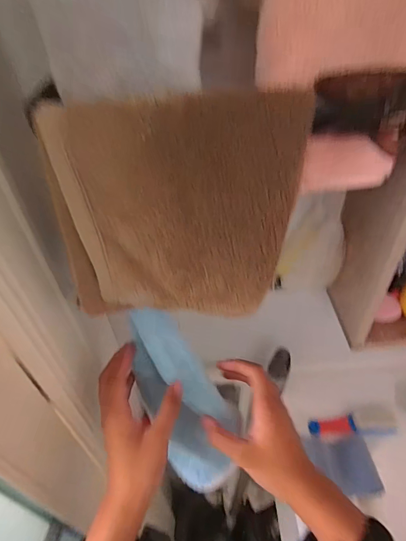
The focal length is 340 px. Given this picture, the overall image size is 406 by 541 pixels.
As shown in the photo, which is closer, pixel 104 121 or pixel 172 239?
pixel 104 121

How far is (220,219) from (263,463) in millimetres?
242

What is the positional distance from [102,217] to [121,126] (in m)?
0.069

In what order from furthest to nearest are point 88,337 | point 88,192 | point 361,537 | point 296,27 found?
point 88,337 → point 361,537 → point 88,192 → point 296,27

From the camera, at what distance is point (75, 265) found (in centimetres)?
28.2

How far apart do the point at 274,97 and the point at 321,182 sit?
3.38 inches

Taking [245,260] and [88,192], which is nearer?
[88,192]

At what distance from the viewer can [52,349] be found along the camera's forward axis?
318 millimetres

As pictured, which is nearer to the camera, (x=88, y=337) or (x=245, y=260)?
(x=245, y=260)

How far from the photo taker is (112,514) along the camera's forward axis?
31.4 centimetres

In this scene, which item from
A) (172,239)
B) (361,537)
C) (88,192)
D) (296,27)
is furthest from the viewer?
(361,537)

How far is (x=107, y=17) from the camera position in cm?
19.0

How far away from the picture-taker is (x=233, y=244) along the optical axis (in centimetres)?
26.1

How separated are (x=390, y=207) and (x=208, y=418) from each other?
0.277 meters

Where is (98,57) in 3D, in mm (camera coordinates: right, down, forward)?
(-62, -126, 202)

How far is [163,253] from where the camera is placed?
0.267 metres

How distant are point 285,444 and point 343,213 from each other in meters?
0.262

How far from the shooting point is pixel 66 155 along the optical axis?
0.695 ft

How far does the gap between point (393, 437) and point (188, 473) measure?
0.415 m

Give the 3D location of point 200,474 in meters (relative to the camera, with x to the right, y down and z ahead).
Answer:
(-0.003, 0.259, 0.432)

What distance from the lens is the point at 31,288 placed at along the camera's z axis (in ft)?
0.947

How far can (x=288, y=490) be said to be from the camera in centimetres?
31.9

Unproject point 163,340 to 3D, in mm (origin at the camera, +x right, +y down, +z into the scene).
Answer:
(-43, 76, 372)
